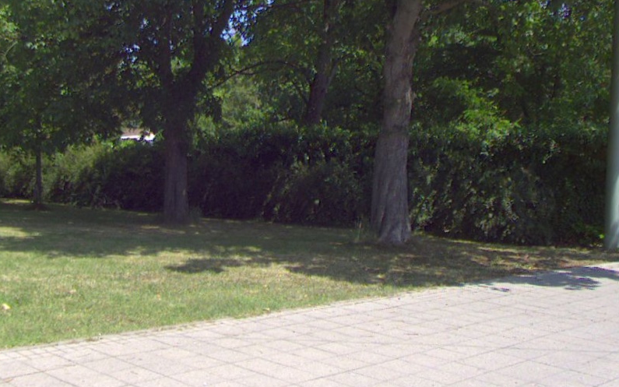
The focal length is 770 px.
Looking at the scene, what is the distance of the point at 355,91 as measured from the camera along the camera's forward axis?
38.9 meters

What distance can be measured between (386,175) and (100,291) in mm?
7234

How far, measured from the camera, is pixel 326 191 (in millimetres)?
19361

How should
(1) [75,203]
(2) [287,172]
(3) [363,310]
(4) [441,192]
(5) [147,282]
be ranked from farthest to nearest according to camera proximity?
1. (1) [75,203]
2. (2) [287,172]
3. (4) [441,192]
4. (5) [147,282]
5. (3) [363,310]

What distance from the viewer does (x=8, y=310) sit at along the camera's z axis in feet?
21.4

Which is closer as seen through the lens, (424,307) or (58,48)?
(424,307)

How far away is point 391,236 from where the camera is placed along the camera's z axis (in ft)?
45.2

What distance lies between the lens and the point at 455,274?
10.8 meters

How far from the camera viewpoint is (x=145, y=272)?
9283 millimetres

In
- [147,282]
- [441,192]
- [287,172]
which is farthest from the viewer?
[287,172]

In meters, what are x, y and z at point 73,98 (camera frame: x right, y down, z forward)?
(-5.62, -2.19, 17.81)

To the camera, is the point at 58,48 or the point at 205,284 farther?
the point at 58,48

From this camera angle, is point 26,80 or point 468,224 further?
point 468,224

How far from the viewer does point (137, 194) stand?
23.8m

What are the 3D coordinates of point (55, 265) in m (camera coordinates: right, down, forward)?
(-3.19, 0.88, 9.38)

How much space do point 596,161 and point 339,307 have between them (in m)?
10.5

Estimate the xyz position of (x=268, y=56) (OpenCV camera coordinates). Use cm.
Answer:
(-139, -434, 2562)

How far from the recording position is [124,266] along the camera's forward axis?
956cm

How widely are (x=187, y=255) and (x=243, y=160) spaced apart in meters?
10.4

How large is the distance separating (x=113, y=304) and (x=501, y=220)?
10.7 meters

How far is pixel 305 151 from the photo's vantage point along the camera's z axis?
21149 mm

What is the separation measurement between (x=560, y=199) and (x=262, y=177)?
748 centimetres

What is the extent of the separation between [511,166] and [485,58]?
42.8 feet
